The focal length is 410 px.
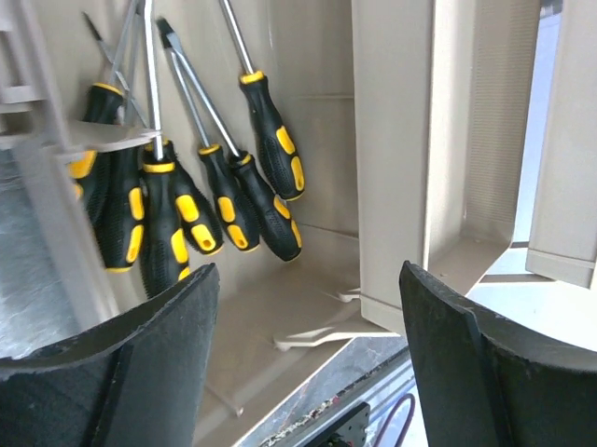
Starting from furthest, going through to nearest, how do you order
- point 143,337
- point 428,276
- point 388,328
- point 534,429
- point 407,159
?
point 388,328
point 407,159
point 428,276
point 143,337
point 534,429

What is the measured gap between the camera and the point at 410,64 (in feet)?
0.589

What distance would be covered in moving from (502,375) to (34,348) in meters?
0.254

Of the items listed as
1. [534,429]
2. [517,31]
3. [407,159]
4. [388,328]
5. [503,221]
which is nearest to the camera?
[534,429]

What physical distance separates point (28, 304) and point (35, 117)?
0.487ft

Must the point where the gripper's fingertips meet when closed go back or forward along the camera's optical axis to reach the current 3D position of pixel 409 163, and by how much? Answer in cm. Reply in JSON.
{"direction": "forward", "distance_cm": 4.7}

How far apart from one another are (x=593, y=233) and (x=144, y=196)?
28.3 cm

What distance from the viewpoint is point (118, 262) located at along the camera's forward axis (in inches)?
9.18

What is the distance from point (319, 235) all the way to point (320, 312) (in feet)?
0.247

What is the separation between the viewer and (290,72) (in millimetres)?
306

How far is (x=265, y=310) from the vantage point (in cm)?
30.4

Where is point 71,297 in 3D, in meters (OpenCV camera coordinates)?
(-0.131, 0.043, 0.238)

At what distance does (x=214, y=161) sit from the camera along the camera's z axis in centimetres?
27.9

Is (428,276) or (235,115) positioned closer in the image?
(428,276)

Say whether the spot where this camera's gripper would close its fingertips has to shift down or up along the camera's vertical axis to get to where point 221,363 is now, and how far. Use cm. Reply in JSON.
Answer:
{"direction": "down", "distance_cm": 7.0}

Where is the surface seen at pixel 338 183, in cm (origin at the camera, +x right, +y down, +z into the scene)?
(3.2, -3.1, 32.1)

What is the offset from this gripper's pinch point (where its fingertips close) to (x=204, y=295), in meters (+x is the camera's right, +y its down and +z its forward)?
(-0.034, 0.004, -0.020)

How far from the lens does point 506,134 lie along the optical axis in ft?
1.017

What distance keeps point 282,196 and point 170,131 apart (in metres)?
0.103

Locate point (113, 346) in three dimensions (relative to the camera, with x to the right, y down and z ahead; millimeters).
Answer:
(-35, 23, 77)

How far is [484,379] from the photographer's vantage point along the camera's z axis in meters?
0.076

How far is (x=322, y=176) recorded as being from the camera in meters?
0.327

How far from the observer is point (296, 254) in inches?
13.59

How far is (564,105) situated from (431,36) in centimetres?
13.1

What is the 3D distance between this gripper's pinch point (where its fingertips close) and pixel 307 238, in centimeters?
20.4

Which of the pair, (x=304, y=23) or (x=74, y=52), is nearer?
(x=74, y=52)
